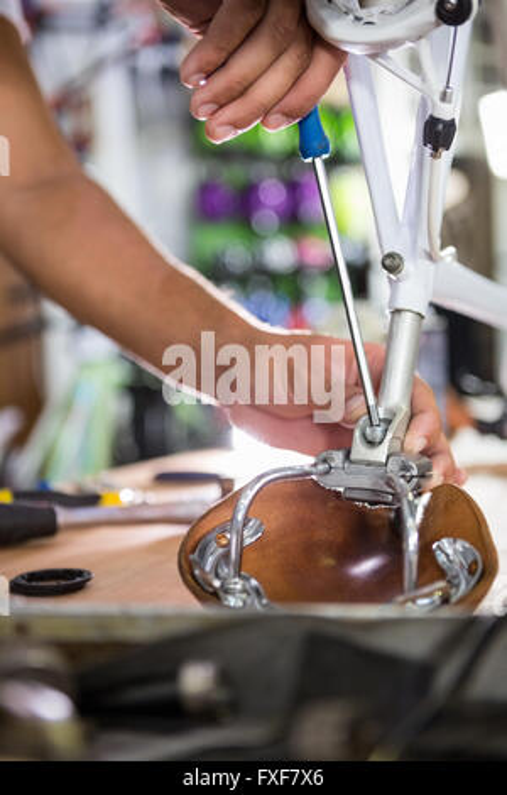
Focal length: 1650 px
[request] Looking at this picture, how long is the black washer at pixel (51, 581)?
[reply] 5.9 centimetres
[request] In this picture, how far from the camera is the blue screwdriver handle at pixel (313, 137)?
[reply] 106.3 centimetres
